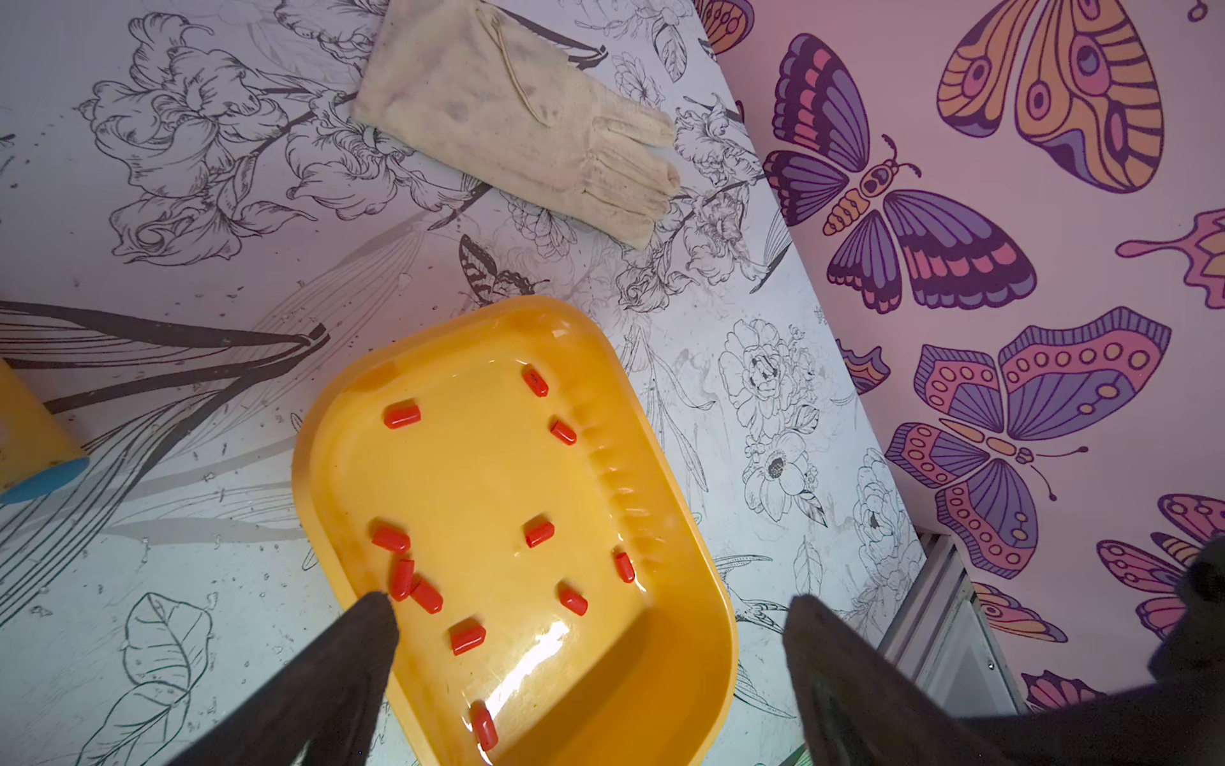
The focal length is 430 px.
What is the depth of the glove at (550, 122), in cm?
31.8
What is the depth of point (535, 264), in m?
0.31
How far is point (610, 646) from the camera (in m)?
0.28
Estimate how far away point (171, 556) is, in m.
0.19
